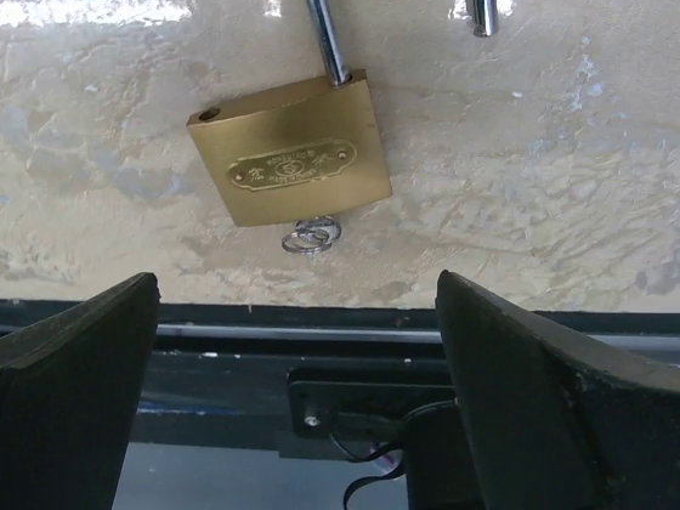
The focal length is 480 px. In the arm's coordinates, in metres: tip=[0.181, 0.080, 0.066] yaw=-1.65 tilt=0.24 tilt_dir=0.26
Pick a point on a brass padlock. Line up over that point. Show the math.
Brass padlock: at (289, 164)
Spot straight below the gripper: (307, 199)
Gap right in the image ≈ -0.006 m
Gap up in the image ≈ 0.017 m
Image right, in the arm's axes = (cos(yaw), sin(yaw)) = (cos(-1.65), sin(-1.65)) = (-0.079, -0.997)
Image up, in the arm's axes = (-sin(yaw), cos(yaw)) = (0.997, -0.079)
Move = gap right * image right + gap up * image up = -0.006 * (-0.079, -0.997) + 0.017 * (0.997, -0.079) = (0.017, 0.005) m
Goal = tip + move = (0.181, 0.080) + (0.017, 0.005) = (0.198, 0.085) m
Length of the move = sqrt(0.017^2 + 0.005^2) = 0.018 m
Lined up to begin with (within 0.02 m)? 0.018 < 0.02, so yes
